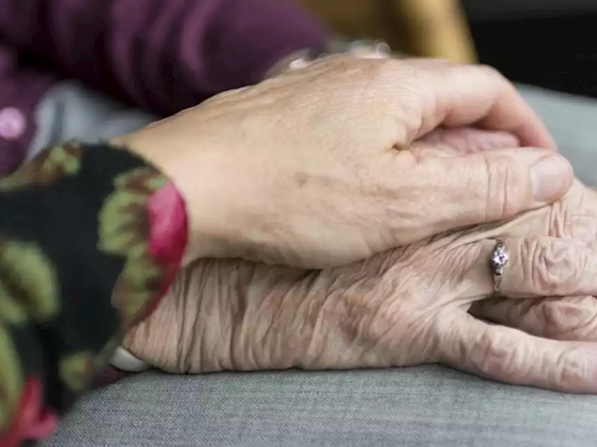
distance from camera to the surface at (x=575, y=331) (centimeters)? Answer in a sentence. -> Its depth is about 43.1 centimetres.
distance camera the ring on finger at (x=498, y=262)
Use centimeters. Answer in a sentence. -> I'd estimate 43.5 centimetres.
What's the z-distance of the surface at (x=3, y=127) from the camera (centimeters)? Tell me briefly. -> 48.5 centimetres, roughly.
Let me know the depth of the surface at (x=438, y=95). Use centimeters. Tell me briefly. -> Maybe 44.8 centimetres.
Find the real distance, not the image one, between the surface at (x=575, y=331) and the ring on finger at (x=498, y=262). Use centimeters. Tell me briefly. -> Around 3.3 centimetres.
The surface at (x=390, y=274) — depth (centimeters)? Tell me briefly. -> About 43.5 centimetres.
